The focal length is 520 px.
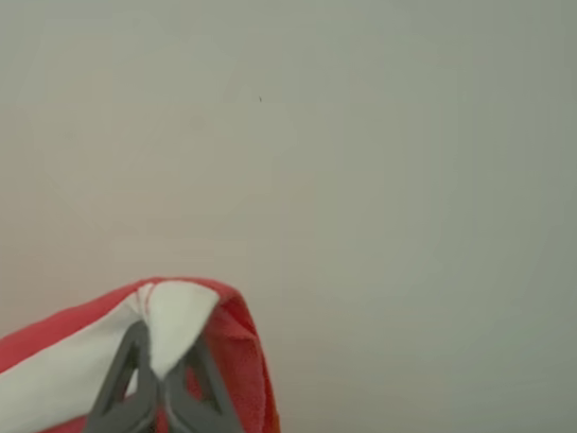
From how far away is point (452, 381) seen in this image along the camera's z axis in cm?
34.9

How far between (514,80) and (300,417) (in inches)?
9.24

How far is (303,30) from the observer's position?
30.1 cm

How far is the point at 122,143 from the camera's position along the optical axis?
30.8 cm

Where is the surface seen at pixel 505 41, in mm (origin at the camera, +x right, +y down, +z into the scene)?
(106, -85, 307)

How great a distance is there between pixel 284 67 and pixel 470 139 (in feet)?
0.353

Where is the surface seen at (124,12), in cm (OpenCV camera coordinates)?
(-8.9, -11.0, 29.3)

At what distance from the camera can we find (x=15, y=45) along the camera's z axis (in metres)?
0.293

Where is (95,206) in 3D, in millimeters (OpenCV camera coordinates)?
(-119, -8, 315)

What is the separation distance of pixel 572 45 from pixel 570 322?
0.507 feet

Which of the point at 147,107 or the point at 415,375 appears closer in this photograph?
the point at 147,107

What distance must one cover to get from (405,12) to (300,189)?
0.330 feet

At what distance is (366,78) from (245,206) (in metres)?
0.093

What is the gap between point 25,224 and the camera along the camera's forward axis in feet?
1.038

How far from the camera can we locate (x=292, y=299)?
33.4 cm

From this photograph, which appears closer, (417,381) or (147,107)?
(147,107)

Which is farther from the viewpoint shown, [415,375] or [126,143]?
[415,375]

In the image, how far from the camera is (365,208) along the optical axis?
0.322 m

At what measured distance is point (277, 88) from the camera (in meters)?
0.306

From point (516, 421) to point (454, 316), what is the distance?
3.55 inches

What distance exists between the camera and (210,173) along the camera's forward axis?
31.4 centimetres
